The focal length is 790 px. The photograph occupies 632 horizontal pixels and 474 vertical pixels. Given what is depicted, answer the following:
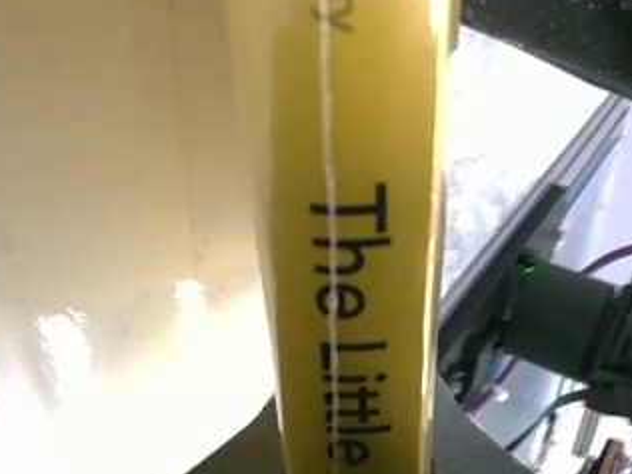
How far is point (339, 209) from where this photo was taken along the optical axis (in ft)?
0.193

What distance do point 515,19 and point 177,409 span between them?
0.154 metres

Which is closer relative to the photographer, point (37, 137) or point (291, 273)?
point (291, 273)

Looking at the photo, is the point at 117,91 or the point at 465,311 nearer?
the point at 117,91

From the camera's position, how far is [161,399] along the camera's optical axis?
204 millimetres

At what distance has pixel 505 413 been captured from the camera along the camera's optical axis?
56.6 cm

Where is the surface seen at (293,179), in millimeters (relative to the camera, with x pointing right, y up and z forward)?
(-2, 4, 58)

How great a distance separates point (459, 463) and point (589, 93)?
19.47 inches

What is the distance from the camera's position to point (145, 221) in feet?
0.576

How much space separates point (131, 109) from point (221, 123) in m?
0.030

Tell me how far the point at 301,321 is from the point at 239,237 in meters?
0.147

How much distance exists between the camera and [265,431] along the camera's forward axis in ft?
0.340

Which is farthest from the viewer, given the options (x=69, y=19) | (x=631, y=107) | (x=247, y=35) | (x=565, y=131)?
(x=631, y=107)

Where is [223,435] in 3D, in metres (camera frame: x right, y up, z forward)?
(-0.028, -0.060, 0.239)

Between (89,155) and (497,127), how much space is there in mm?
263

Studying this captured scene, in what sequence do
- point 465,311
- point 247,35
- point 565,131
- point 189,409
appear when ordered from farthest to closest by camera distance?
point 565,131 > point 465,311 > point 189,409 > point 247,35

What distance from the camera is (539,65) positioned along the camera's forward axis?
40.8 cm

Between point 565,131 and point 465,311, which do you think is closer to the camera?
point 465,311

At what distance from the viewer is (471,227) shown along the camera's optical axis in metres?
0.398

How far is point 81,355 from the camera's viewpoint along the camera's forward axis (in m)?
0.171

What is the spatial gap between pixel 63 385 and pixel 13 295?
29 millimetres

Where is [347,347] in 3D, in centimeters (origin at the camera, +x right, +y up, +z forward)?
(0.3, -0.9, 6.6)

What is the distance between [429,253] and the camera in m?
0.063
